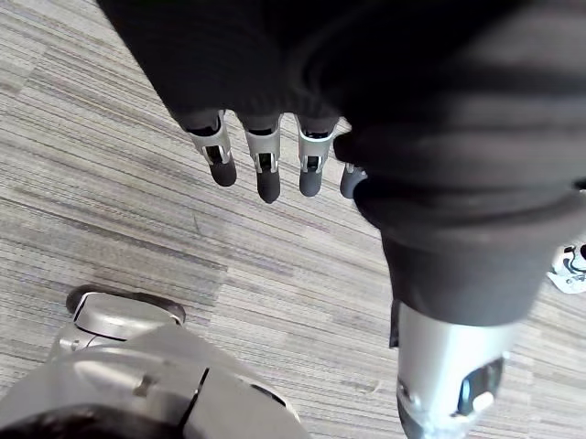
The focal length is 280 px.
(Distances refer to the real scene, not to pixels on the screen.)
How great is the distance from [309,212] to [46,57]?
1.812ft

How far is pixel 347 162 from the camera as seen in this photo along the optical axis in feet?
0.236

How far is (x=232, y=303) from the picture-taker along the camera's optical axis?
1.729ft

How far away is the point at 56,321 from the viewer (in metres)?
0.435

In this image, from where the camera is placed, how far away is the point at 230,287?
530mm

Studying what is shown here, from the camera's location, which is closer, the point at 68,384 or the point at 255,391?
the point at 68,384

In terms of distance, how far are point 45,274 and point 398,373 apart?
0.568m

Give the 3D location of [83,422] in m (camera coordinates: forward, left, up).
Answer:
(0.119, 0.095, -0.084)

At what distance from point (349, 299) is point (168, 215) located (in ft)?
1.338

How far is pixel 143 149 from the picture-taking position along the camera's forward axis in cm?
50.6

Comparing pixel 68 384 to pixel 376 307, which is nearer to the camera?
pixel 68 384

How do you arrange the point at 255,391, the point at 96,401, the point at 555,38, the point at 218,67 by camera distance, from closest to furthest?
the point at 555,38
the point at 218,67
the point at 96,401
the point at 255,391

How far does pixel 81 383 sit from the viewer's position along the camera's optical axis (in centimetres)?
12.7

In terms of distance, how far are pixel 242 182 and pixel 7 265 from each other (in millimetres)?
396

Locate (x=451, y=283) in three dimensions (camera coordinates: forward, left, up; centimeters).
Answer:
(6.0, -3.3, -1.2)

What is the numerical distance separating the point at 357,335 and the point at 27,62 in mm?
805

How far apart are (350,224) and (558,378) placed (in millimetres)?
826

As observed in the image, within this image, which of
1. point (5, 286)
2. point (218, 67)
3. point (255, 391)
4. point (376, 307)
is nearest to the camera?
point (218, 67)

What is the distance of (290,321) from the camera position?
0.560 meters

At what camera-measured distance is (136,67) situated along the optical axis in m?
0.520

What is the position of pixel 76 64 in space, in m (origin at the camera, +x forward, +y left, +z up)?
(0.488, 0.402, 0.294)

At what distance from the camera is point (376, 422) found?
599 millimetres

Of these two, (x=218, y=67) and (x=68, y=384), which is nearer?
(x=218, y=67)
